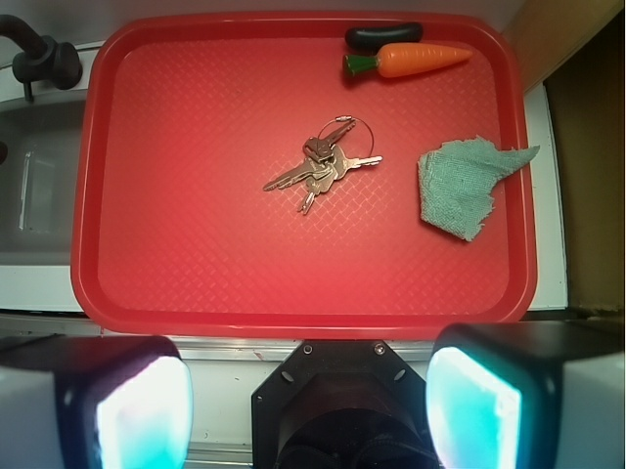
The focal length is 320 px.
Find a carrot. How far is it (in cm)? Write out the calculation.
Location: (401, 59)
Opposite edges: (408, 43), (408, 74)
Apparent span = 74 − 43 = 31 px
True span ≈ 2.7 cm
Depth = focal length × true span / apparent span = 320 × 2.7 / 31 = 27.9 cm
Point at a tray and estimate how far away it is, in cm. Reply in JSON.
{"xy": [205, 103], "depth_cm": 30.7}
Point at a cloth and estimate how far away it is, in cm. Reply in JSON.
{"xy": [460, 173], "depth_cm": 29.1}
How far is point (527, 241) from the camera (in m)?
0.28
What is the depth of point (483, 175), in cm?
28.8
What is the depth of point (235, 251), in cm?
29.6
